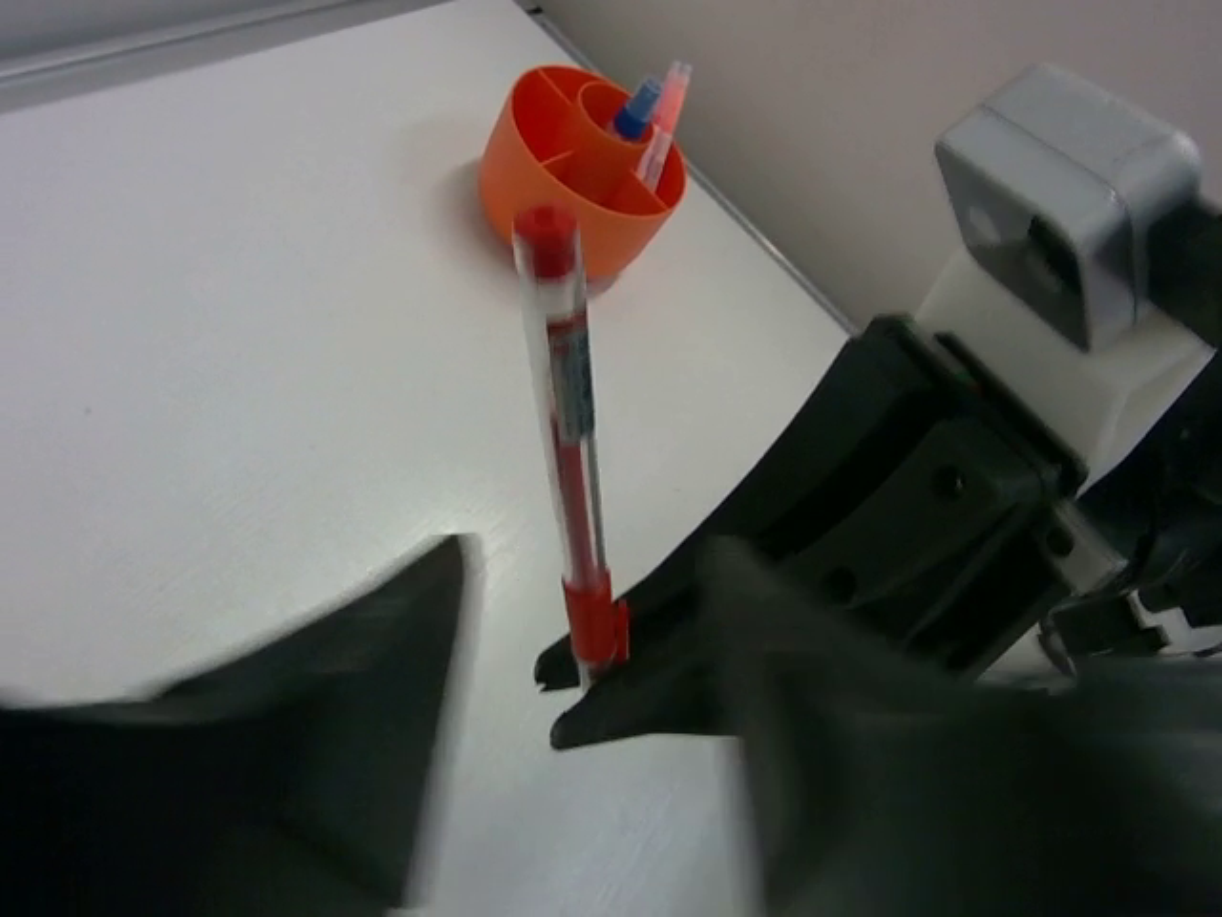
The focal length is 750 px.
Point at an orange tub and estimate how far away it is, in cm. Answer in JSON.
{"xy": [554, 153], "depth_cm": 55.0}
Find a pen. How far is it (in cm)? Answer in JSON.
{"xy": [587, 553], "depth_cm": 14.7}
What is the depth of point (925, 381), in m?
0.163
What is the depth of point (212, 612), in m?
0.375
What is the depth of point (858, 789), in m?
0.065
